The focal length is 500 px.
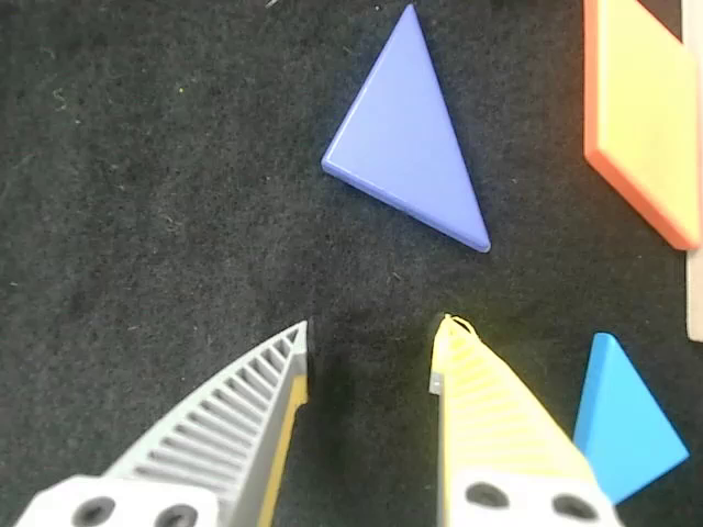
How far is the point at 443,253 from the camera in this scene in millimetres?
132

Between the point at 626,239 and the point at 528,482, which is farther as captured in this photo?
the point at 626,239

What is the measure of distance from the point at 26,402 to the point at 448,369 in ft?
0.366

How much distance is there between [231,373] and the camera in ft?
0.341

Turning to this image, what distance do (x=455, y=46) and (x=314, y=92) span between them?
0.131ft

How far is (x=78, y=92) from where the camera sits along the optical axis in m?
0.139

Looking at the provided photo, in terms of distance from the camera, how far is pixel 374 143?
0.125m

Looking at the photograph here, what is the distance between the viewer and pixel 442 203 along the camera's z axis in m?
0.124

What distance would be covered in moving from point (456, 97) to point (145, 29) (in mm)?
88

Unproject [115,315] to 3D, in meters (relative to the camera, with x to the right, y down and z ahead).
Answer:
(-0.060, 0.016, 0.135)

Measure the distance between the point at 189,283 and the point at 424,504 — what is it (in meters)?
0.084

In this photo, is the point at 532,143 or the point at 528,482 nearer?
the point at 528,482

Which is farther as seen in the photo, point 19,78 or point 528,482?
point 19,78

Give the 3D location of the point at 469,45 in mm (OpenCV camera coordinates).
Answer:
(35, -57, 135)

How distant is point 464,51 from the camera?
135 mm

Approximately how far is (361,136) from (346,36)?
0.032 meters

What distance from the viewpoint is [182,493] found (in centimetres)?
7.2

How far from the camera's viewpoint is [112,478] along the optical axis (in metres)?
0.075

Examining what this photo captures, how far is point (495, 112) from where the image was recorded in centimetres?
13.4

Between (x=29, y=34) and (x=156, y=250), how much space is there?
0.237ft

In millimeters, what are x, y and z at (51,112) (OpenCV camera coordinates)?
(-80, -40, 139)
